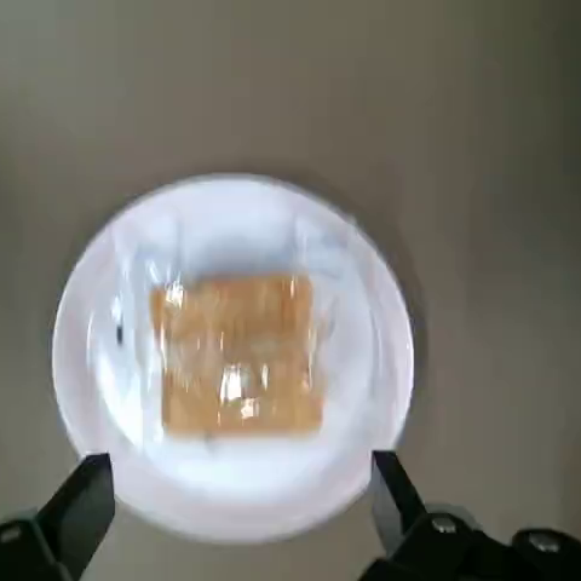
Query: left or right to line up w/ the white plate @ <234, 482>?
Result: left
Query: how much up/down does the arm need to go, in the gripper's frame, to face the white plate @ <234, 482> straight on
Round it. Don't use digits.
Result: six centimetres down
Query: How much farther forward along the gripper's axis is the white plate @ <234, 482> than the fingertips? Round it. Don't use digits.
Result: nine centimetres
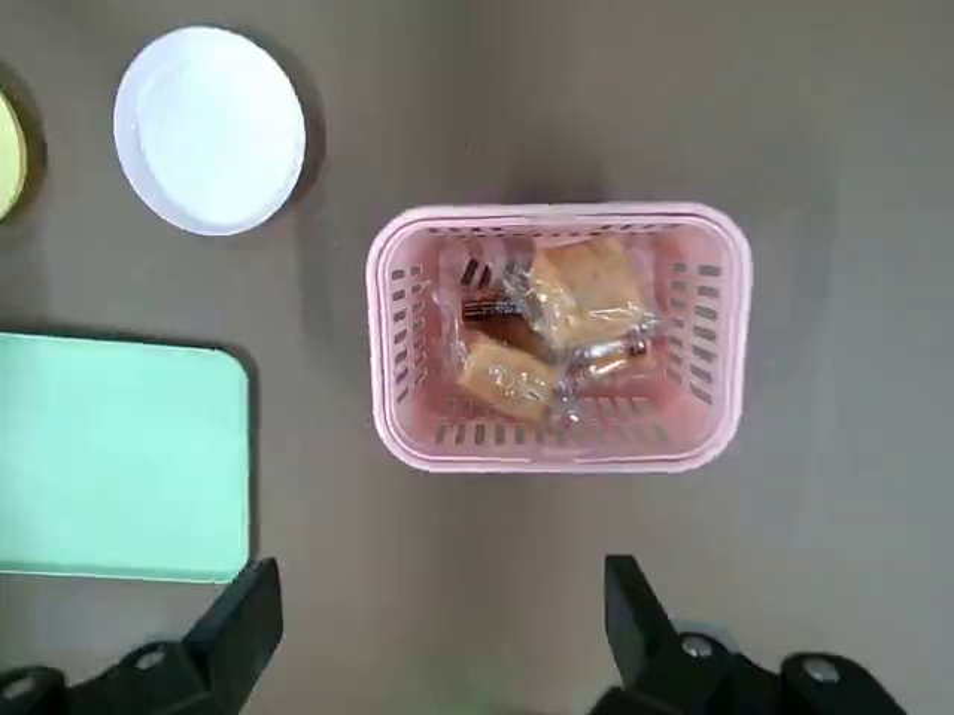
Query: left or right to line up w/ the small pink basket @ <555, 340>?
Result: right
Query: how much up/down does the arm need to go, in the gripper's frame, to face the small pink basket @ <555, 340> straight on
Round it. Don't use digits.
Result: four centimetres up
Query: How much farther forward along the gripper's axis is the small pink basket @ <555, 340> than the fingertips? Round it. Don't use digits.
Result: thirty centimetres
